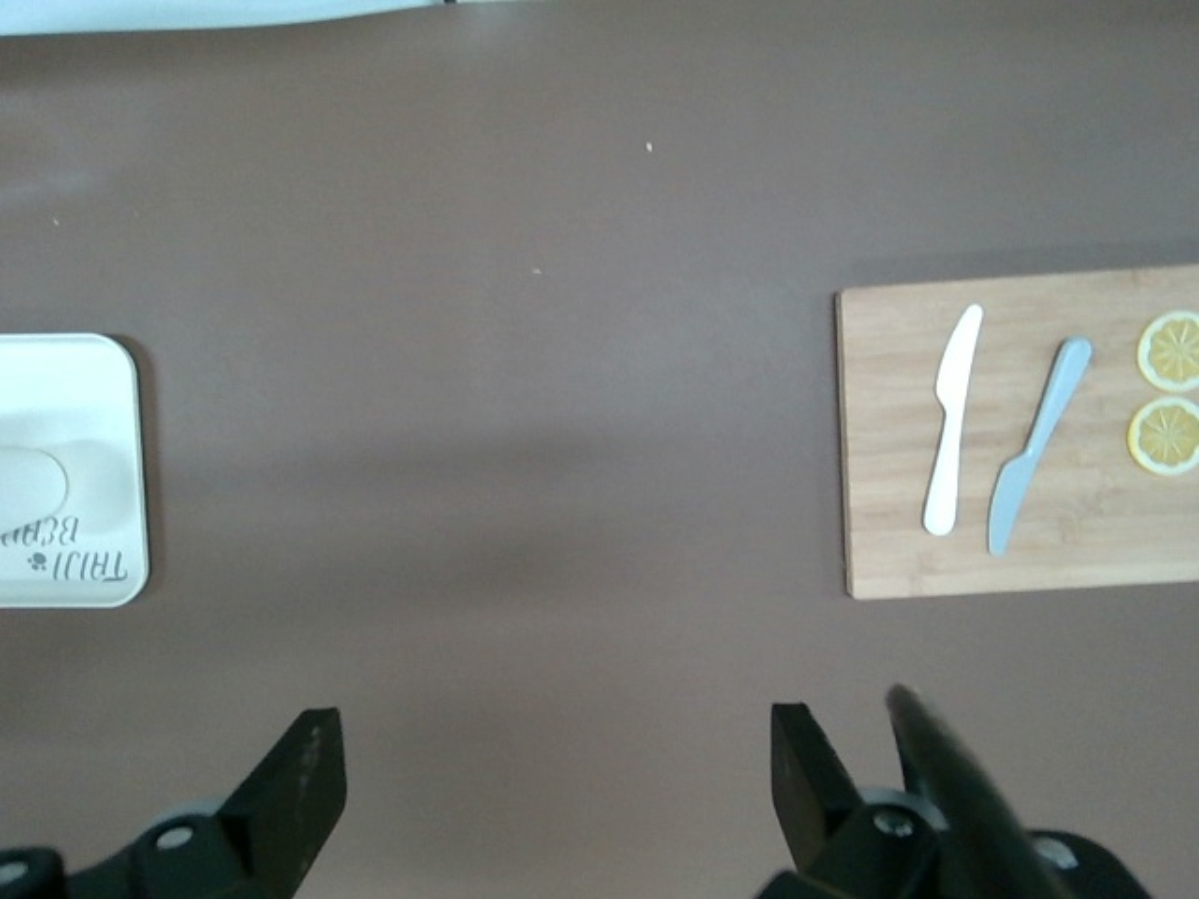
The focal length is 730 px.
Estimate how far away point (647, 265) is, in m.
0.558
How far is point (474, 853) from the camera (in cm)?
60.0
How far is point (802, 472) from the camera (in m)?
0.567
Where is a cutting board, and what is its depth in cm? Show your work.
Pixel: (1100, 523)
Endpoints: (1015, 277), (1031, 589)
Size in pixels = √((1031 − 1015)² + (589 − 277)²) = 312 px
True size ≈ 23.9 cm
Distance = focal length × true size / size in pixels = 730 × 23.9 / 312 = 55.9 cm
